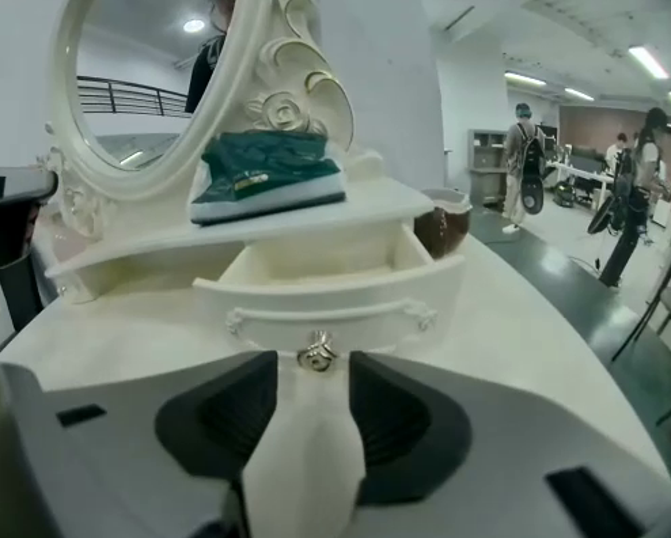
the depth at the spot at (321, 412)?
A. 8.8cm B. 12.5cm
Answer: B
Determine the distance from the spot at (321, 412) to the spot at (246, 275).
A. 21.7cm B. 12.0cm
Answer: B
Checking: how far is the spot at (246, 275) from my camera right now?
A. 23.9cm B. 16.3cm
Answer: B
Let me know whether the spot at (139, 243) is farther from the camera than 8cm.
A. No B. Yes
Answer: B
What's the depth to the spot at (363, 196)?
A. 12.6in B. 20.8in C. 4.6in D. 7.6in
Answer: D
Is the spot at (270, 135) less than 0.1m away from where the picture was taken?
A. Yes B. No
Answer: B
